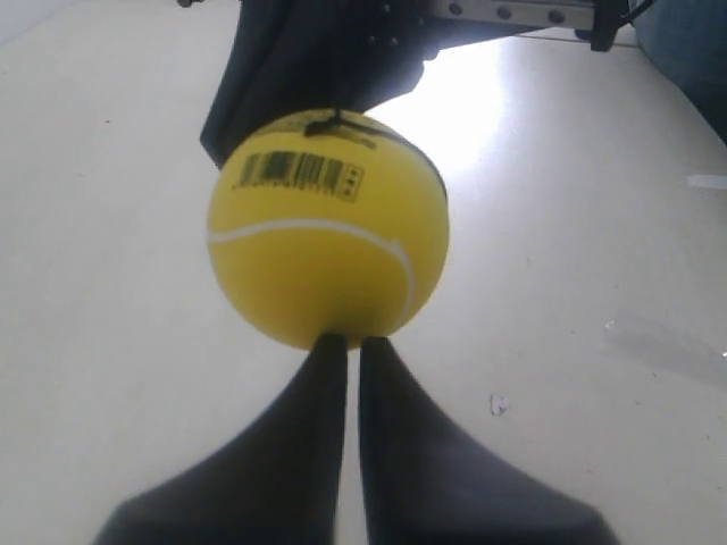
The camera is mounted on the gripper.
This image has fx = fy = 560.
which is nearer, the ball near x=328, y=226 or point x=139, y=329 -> The ball near x=328, y=226
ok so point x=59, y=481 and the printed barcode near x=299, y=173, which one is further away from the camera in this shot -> Point x=59, y=481
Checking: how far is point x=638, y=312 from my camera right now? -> 32.6 cm
